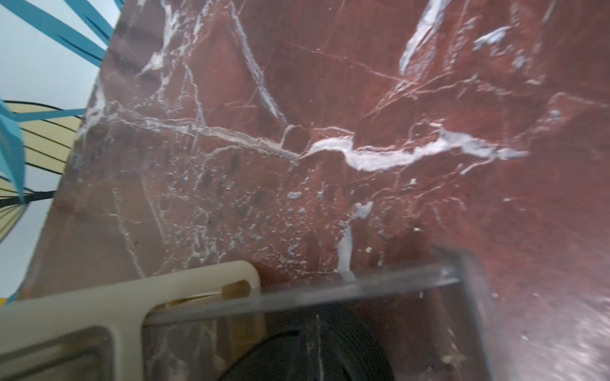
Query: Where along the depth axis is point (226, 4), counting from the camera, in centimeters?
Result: 20.8 cm
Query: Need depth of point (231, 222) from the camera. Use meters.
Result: 0.180 m
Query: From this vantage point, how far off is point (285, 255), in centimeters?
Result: 15.8 cm
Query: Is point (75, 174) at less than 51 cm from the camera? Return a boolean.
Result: True
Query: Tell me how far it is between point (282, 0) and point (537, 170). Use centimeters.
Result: 19.2 cm
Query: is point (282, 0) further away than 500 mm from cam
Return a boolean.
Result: False
